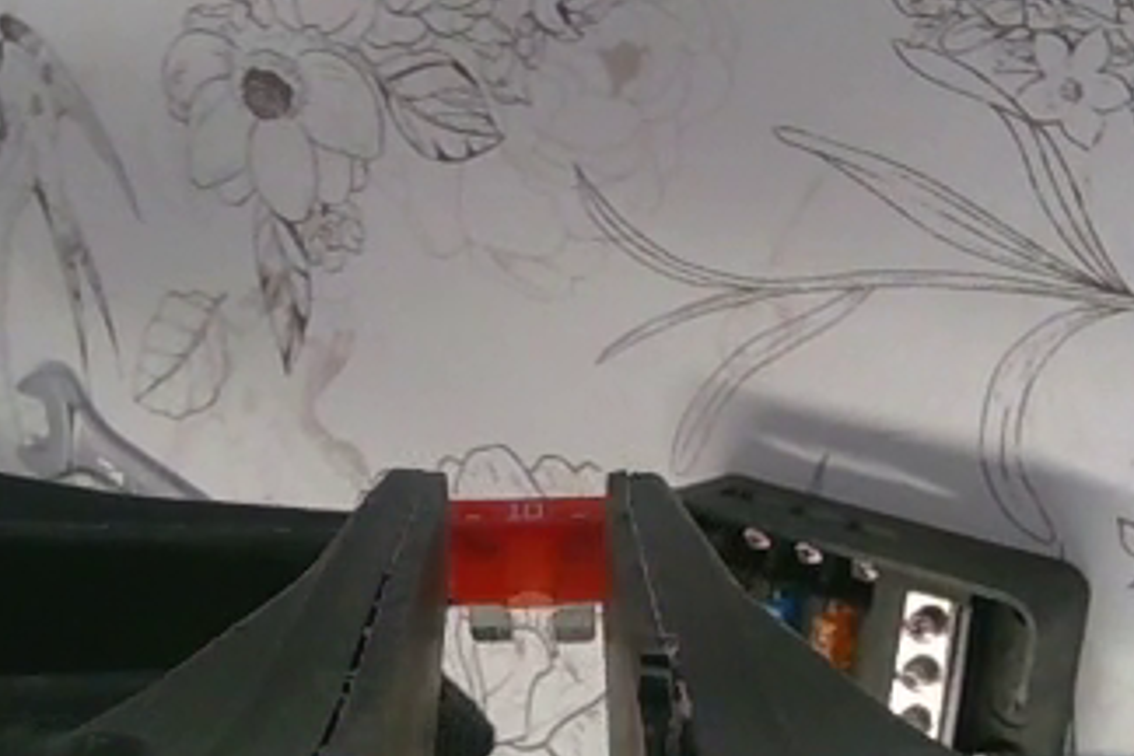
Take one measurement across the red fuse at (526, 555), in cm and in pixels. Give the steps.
Actual size ≈ 1.1 cm
Edge pixels: (523, 502), (529, 607)
Apparent size = √((529 − 523)² + (607 − 502)²) = 105 px
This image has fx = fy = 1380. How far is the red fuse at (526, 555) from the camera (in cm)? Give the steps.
Depth = focal length × actual size / apparent size = 1380 × 1.1 / 105 = 14.5 cm
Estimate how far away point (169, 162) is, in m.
0.440
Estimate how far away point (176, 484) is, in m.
0.449
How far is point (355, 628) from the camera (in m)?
0.097
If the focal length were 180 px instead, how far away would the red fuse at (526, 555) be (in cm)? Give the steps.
Depth = focal length × actual size / apparent size = 180 × 1.1 / 105 = 1.9 cm
